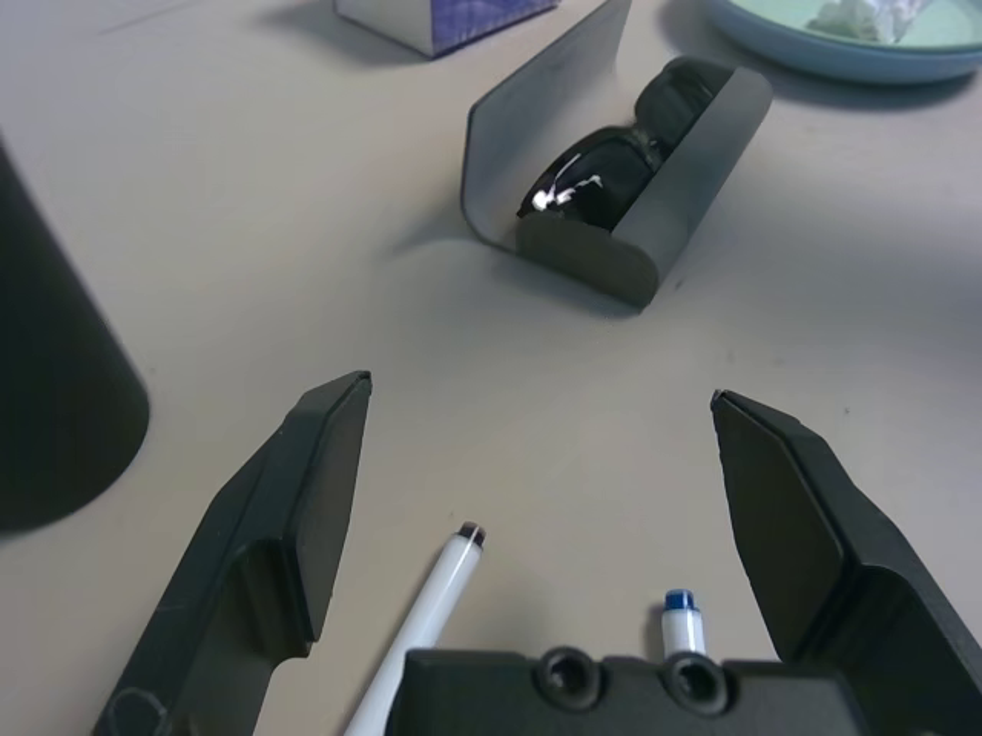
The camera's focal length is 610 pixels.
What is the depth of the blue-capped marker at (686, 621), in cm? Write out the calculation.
Physical size: about 1.1 cm
Opposite edges: (661, 625), (702, 620)
Size in pixels = sqrt((702 - 661)^2 + (625 - 620)^2) = 41 px
Distance from the camera = focal length * physical size / size in pixels = 610 * 1.1 / 41 = 16.4 cm
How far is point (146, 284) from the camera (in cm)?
24.6
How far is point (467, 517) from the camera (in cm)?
18.4
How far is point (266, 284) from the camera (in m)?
0.24
